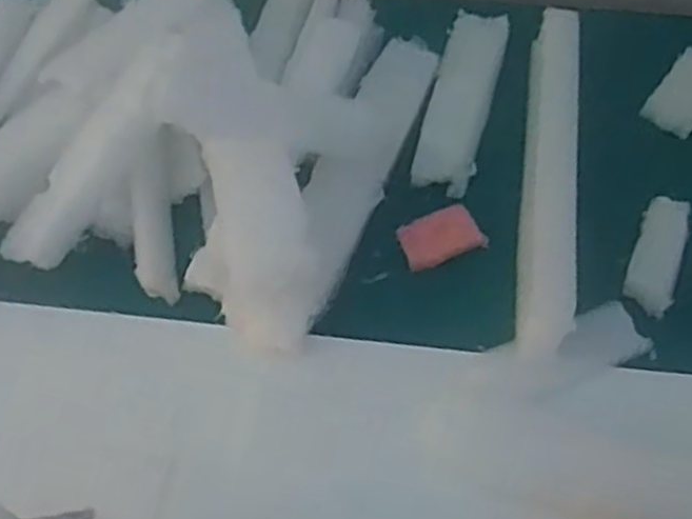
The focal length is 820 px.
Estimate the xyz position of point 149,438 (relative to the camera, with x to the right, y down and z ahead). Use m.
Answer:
(-0.088, 0.081, 0.375)

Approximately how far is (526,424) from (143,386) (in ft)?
0.580

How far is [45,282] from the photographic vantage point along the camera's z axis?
422 mm

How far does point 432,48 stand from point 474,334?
0.639 ft

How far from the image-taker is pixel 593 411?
36.1 centimetres

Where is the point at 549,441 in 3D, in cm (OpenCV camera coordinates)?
(9.0, 8.0, 35.2)

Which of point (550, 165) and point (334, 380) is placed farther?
point (550, 165)

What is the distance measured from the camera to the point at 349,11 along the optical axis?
51.4 cm

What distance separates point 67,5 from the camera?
0.508 m

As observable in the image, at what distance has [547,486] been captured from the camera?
34.0cm

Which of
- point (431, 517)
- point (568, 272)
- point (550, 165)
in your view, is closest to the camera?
point (431, 517)

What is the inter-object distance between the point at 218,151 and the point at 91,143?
0.068m

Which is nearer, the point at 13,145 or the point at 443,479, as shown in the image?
the point at 443,479

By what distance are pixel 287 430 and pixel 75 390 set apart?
0.331 feet

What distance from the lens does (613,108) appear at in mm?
469

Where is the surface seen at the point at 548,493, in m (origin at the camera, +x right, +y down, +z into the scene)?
(0.086, 0.099, 0.338)

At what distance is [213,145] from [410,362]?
14.5 cm

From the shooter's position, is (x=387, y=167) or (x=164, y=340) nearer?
(x=164, y=340)

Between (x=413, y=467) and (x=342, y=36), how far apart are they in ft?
0.826

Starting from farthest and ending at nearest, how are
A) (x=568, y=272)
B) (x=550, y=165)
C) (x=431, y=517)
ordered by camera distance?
1. (x=550, y=165)
2. (x=568, y=272)
3. (x=431, y=517)

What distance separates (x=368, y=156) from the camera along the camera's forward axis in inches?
18.04

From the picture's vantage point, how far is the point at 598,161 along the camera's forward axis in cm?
42.9

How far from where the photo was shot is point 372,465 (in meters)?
0.357
